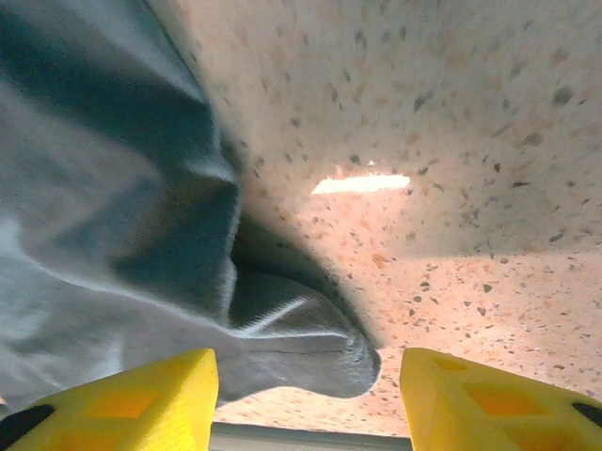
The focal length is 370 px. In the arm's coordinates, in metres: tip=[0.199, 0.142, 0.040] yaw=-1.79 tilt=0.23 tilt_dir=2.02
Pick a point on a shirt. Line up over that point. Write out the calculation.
Shirt: at (103, 225)
Going straight down, the gripper lands at: (322, 296)
Error right in the image ~ -0.066 m
Error up in the image ~ 0.020 m
Image right, in the arm's axes = (cos(yaw), sin(yaw)) = (cos(-1.79), sin(-1.79)) = (-0.217, -0.976)
Image up, in the arm's axes = (-sin(yaw), cos(yaw)) = (0.976, -0.217)
Move = error right * image right + error up * image up = -0.066 * (-0.217, -0.976) + 0.020 * (0.976, -0.217) = (0.034, 0.060) m
New position = tip + move = (0.199, 0.142) + (0.034, 0.060) = (0.233, 0.202) m
Length of the move = sqrt(0.034**2 + 0.060**2) = 0.069 m
Lined up to begin with (within 0.02 m)? 0.069 >= 0.02, so no
